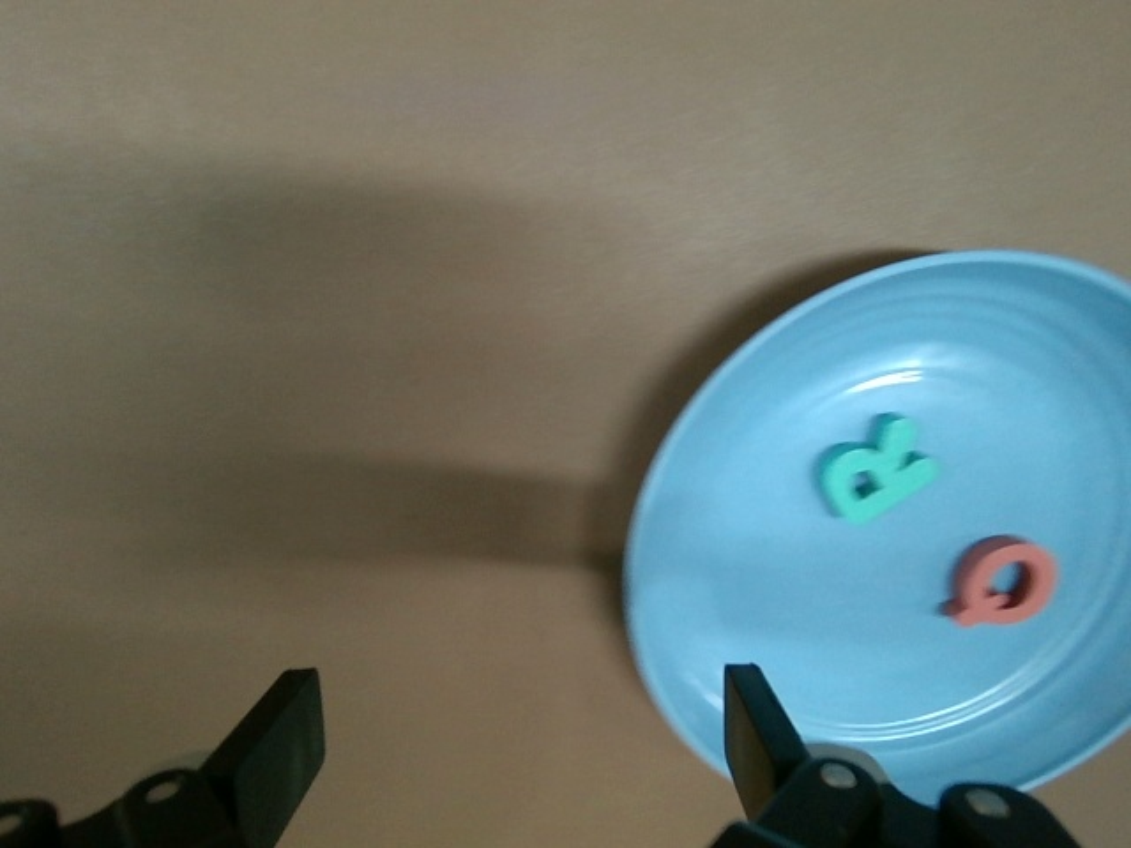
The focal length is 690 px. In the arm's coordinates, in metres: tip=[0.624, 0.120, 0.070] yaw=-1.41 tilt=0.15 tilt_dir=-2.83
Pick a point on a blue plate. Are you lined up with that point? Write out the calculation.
Blue plate: at (743, 460)
Going straight down, the gripper lands at: (531, 545)
Gap right in the image ≈ 0.070 m
Gap up in the image ≈ 0.031 m
Image right, in the arm's axes = (cos(yaw), sin(yaw)) = (cos(-1.41), sin(-1.41)) = (0.160, -0.987)
Image up, in the arm's axes = (-sin(yaw), cos(yaw)) = (0.987, 0.160)
Move = gap right × image right + gap up × image up = 0.070 × (0.160, -0.987) + 0.031 × (0.987, 0.160) = (0.042, -0.064) m
New position = tip + move = (0.624, 0.120) + (0.042, -0.064) = (0.666, 0.056) m
Length of the move = √(0.042² + (-0.064)²) = 0.077 m
Lined up (within 0.02 m)? 0.077 ≥ 0.02, so no
